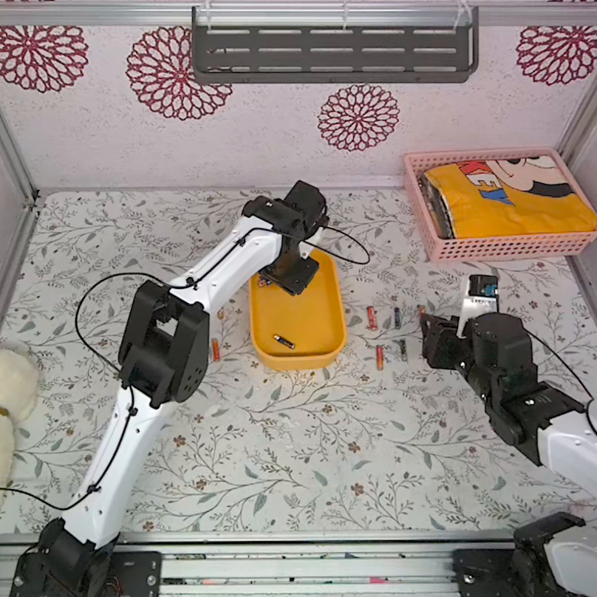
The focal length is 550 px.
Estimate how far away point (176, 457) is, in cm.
87.1
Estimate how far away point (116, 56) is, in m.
1.030
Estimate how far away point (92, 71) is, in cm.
105.4
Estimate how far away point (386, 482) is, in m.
0.842
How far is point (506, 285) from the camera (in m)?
1.082
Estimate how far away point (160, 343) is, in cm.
65.7
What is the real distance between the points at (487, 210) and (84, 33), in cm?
83.1
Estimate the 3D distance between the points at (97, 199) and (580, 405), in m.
0.998
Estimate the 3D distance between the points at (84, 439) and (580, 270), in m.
1.031
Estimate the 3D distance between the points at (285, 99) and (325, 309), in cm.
43.1
